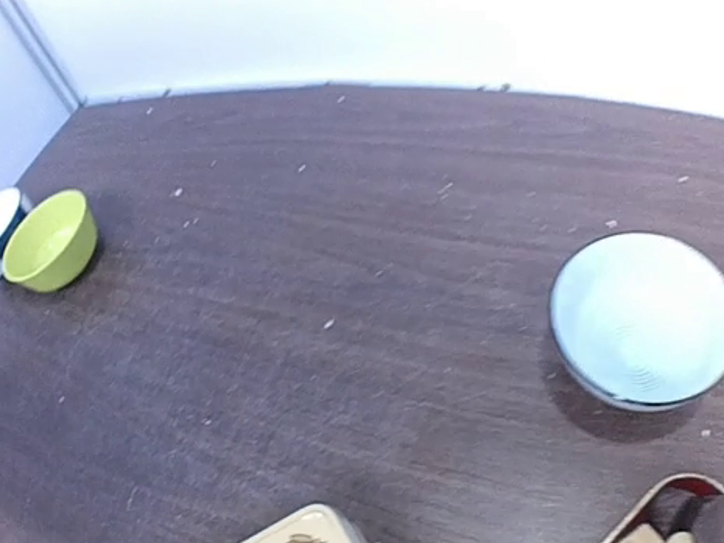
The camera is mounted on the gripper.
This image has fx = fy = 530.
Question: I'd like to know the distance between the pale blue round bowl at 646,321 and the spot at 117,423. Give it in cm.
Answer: 39.1 cm.

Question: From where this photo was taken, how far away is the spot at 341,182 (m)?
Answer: 0.468 m.

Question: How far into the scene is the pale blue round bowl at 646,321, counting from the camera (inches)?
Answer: 11.8 in.

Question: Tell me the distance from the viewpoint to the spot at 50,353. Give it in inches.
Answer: 17.4 in.

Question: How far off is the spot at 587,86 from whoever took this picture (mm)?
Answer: 479 mm.

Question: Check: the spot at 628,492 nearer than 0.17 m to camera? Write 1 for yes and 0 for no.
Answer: 0

